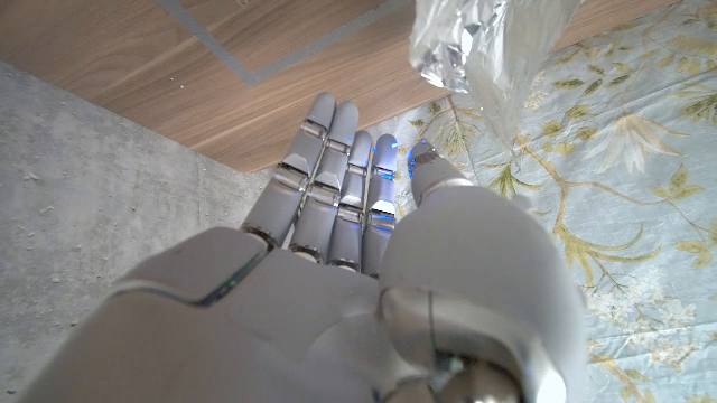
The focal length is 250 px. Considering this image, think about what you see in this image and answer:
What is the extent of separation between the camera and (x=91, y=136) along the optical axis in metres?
0.382

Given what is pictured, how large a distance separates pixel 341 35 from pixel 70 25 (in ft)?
1.082

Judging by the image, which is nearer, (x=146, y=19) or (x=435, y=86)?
(x=146, y=19)

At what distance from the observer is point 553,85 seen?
1.627ft

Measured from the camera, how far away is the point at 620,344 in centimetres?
38.5

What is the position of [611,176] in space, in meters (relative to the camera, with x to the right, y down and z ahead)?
(0.421, -0.053, 0.423)

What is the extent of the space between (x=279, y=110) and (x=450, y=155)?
372mm

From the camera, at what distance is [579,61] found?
0.489m

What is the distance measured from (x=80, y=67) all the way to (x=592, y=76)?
83.4cm

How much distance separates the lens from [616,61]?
0.462m

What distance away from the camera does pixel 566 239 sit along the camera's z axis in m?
0.433

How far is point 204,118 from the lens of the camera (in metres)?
0.474

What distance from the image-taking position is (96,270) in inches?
13.79

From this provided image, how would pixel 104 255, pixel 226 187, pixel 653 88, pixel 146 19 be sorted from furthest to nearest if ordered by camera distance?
pixel 226 187
pixel 653 88
pixel 104 255
pixel 146 19

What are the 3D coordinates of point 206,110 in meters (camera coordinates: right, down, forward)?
(-0.287, -0.169, 0.457)

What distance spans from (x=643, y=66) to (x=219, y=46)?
2.329ft

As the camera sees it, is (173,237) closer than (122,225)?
No

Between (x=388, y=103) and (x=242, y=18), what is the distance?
31.4 centimetres

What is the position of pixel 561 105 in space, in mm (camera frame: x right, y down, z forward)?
(384, -186, 481)

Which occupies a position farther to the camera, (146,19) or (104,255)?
(104,255)

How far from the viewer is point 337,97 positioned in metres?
0.506

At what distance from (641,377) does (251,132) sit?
0.782 m

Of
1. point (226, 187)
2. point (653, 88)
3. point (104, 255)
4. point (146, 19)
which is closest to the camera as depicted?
point (146, 19)
